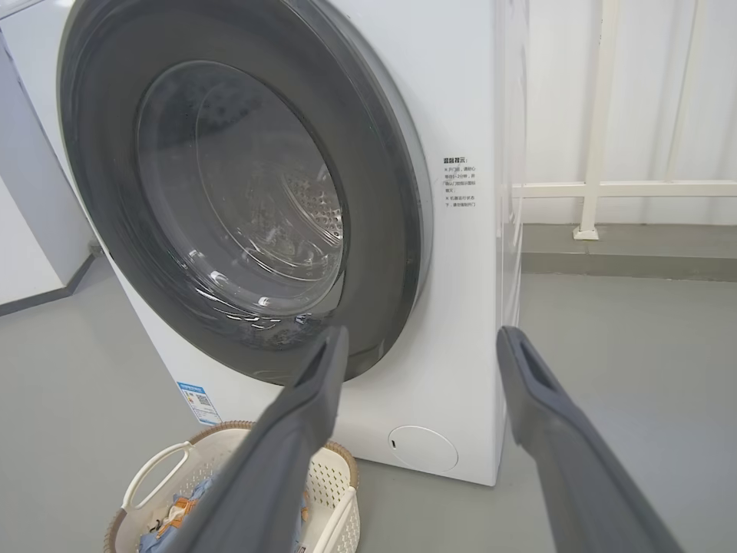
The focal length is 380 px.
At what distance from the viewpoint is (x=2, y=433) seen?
0.828 meters

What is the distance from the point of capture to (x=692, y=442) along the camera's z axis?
508 mm

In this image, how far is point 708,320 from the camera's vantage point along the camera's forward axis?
73.8cm

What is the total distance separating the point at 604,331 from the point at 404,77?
73.1 centimetres

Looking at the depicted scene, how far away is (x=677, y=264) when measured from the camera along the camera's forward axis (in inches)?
34.31

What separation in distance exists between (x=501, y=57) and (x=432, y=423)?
1.370 feet

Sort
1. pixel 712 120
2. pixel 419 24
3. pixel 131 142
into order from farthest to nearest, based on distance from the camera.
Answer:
pixel 712 120, pixel 131 142, pixel 419 24

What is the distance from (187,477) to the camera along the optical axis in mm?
539

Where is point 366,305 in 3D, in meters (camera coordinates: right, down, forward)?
(-0.002, 0.029, 0.382)

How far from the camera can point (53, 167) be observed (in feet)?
4.980

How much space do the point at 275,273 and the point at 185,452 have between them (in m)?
0.287

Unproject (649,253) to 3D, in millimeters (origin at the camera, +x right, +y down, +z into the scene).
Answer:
(726, -61, 894)

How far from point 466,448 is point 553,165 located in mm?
818

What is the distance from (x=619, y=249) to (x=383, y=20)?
3.053 ft

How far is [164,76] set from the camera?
387mm

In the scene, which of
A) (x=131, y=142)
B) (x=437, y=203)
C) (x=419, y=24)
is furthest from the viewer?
(x=131, y=142)

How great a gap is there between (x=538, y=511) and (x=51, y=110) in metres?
0.806

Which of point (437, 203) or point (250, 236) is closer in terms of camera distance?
point (437, 203)

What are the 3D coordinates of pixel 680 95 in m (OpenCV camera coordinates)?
(0.730, -0.427, 0.785)

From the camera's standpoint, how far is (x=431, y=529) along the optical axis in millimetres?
493

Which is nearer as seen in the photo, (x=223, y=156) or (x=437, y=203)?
(x=437, y=203)

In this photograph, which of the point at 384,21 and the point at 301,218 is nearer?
the point at 384,21

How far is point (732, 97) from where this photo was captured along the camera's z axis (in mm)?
750
